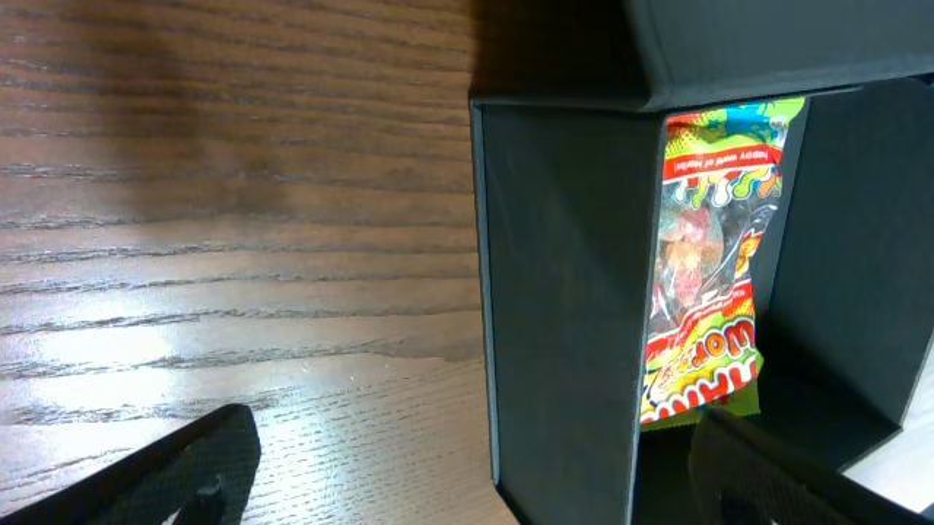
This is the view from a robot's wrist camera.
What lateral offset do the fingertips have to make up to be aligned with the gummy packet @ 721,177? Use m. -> Right by 0.105 metres
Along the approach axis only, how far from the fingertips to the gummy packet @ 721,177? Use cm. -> 12.1 centimetres
